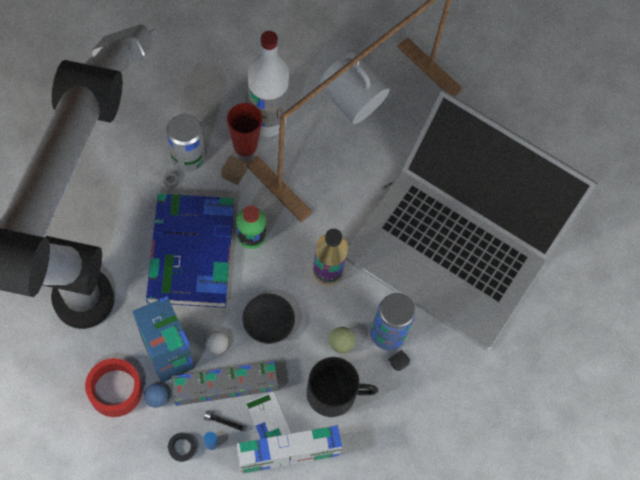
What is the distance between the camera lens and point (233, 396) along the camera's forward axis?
76.67 inches

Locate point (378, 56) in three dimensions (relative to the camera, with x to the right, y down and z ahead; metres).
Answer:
(0.121, -0.380, 2.239)

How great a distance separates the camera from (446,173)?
208.4 centimetres

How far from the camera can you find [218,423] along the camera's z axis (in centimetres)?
193.6

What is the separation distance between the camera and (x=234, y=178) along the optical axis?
6.855ft

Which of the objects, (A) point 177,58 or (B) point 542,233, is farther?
(A) point 177,58

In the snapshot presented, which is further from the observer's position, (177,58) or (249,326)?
(177,58)

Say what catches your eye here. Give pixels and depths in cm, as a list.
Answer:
- mug (335, 387): 196.8 cm
- ball (155, 395): 190.6 cm

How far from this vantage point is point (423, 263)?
2.059 metres

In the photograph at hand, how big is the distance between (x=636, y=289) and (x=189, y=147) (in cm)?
89.3

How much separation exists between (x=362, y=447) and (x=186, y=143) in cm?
64.2

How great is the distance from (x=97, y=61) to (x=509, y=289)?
0.864 metres

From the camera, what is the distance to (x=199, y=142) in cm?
203.2

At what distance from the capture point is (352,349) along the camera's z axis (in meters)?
2.001

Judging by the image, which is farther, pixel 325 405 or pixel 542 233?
pixel 542 233

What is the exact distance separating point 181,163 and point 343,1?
0.517m

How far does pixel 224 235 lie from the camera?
204.4cm

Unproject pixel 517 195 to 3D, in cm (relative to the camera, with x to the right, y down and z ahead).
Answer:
(37.1, -8.4, 203.3)
